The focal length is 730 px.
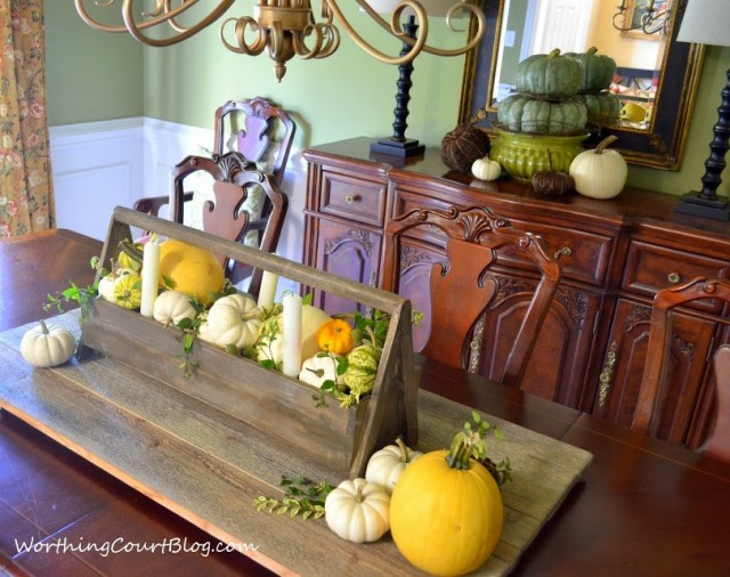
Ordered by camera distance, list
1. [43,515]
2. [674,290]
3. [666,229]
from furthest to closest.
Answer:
[666,229] → [674,290] → [43,515]

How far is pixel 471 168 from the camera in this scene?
2420 mm

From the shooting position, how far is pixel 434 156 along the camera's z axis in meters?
2.68

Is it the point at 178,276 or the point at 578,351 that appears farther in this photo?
the point at 578,351

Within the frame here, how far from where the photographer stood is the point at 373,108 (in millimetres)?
2986

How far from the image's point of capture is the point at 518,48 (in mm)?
2574

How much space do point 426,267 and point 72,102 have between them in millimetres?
1942

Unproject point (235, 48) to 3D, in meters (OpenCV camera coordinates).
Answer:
(-0.18, -0.33, 1.01)

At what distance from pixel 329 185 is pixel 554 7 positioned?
0.99m

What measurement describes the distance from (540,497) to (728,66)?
70.6 inches

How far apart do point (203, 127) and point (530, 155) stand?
1805mm

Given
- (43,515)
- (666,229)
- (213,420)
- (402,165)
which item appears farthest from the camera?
(402,165)

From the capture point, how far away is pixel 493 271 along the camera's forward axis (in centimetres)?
236

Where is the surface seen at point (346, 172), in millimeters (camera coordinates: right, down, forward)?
(-67, -410, 2574)

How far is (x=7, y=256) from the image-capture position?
188 cm

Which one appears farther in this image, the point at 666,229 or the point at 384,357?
the point at 666,229

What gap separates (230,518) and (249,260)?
0.40m

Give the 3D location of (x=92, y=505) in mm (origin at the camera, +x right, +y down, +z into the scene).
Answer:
(-374, 298, 999)

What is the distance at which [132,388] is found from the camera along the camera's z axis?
4.04 feet

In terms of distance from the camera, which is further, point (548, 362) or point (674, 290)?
point (548, 362)

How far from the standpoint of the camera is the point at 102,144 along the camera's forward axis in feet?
11.6

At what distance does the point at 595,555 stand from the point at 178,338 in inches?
27.5

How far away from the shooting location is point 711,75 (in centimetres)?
229
